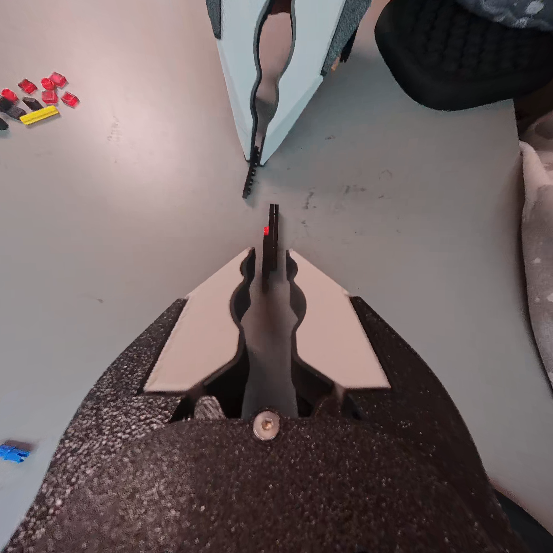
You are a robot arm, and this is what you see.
Q1. Which is at a greater distance from the camera, pixel 147,180 or pixel 168,20?
A1. pixel 168,20

Q2. Can you tell me which is farther away, pixel 221,125 or pixel 177,263?
A2. pixel 221,125

Q3. Would you say pixel 110,91 is behind pixel 354,347, depth-wise, from the camera's view? True or false?
A3. true

